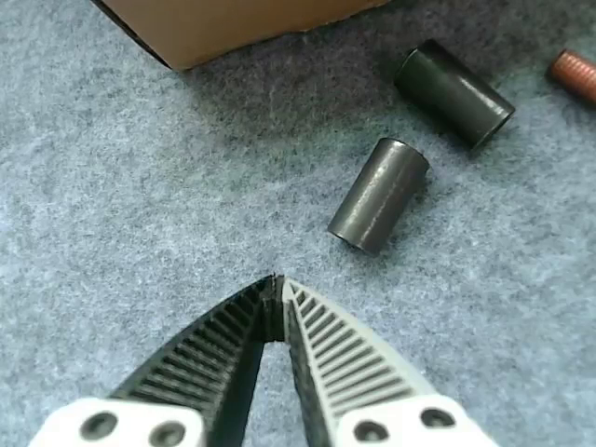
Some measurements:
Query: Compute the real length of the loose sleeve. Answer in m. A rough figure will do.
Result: About 0.03 m, I think.
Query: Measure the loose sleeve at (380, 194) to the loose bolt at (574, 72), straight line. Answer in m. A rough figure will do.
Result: Roughly 0.07 m in a straight line.
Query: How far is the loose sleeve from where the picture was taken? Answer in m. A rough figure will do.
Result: 0.12 m.
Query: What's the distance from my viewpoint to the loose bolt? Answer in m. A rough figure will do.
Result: The depth is 0.12 m.
